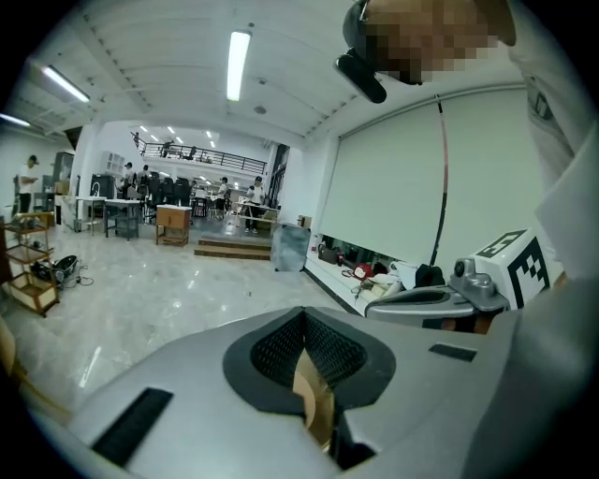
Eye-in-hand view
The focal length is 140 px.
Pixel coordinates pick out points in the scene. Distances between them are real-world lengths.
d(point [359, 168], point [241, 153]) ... 430.9 cm
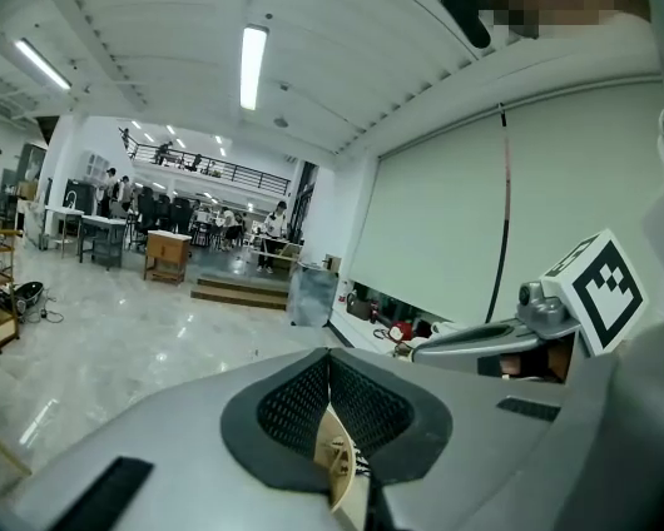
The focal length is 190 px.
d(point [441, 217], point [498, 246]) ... 56.1 cm
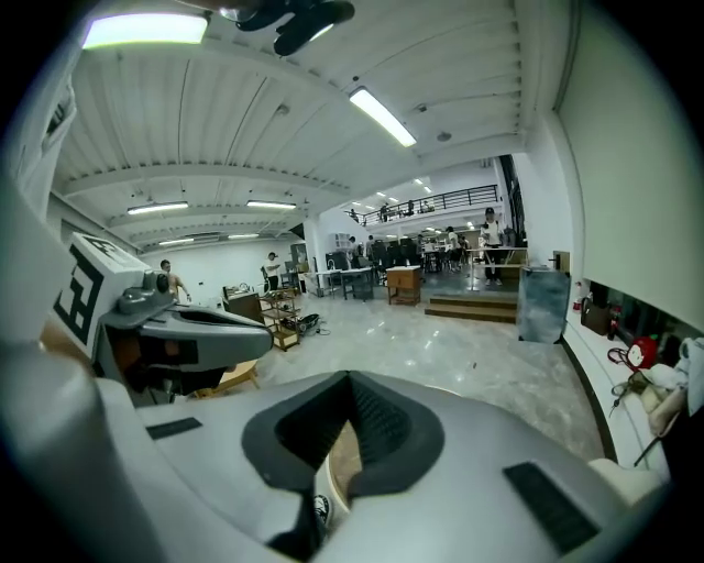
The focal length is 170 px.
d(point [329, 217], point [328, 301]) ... 263.3 cm
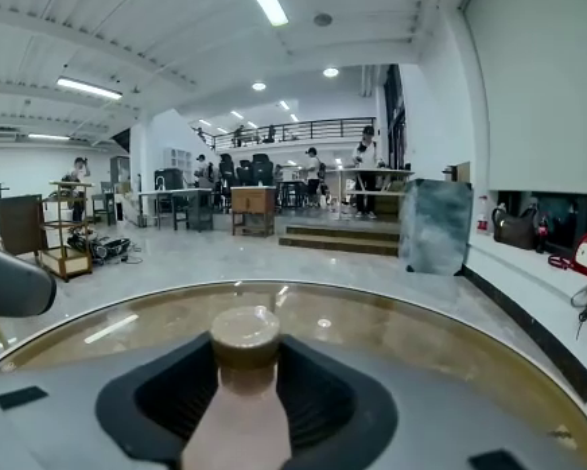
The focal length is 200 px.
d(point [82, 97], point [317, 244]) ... 473.3 cm
